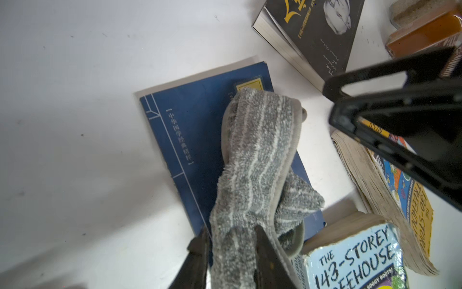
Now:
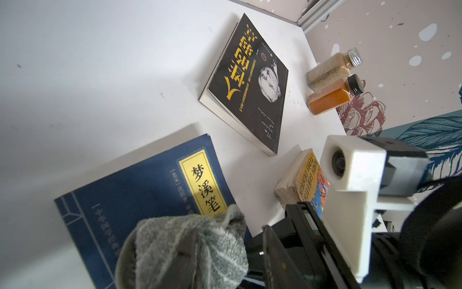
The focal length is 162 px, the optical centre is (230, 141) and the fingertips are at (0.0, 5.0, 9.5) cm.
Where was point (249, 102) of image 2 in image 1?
[310, 30]
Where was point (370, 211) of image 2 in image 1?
out of view
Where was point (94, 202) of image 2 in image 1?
[168, 107]
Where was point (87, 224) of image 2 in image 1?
[163, 122]
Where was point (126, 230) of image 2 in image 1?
[192, 135]
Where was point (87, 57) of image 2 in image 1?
out of view
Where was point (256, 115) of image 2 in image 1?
[318, 46]
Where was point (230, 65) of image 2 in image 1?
out of view
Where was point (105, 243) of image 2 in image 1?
[176, 141]
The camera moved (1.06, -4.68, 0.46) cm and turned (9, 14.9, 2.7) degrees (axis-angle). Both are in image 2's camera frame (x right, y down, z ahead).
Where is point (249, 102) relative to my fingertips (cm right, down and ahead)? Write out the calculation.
Same point in image 1: (310, 30)
Lens distortion: small, but non-square pixels can throw off triangulation
Estimated depth ≈ 24.8 cm
Right of the camera ≈ 3.0 cm
Down from the camera ≈ -5.6 cm
Offset = (right, down, depth) − fingertips = (3.0, -5.6, 24.8) − (0.0, 5.0, 9.5) = (3.0, -10.6, 15.3) cm
If I closed now, would that point be between the fingertips? no
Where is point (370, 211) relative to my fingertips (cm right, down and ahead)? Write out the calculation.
Same point in image 1: out of view, so can't triangulate
Estimated depth ≈ 10.3 cm
Right of the camera ≈ 8.9 cm
Down from the camera ≈ 4.2 cm
Offset = (right, down, depth) − fingertips = (8.9, 4.2, 10.3) − (0.0, 5.0, 9.5) = (8.9, -0.8, 0.8) cm
If I closed now, would that point be between the fingertips? no
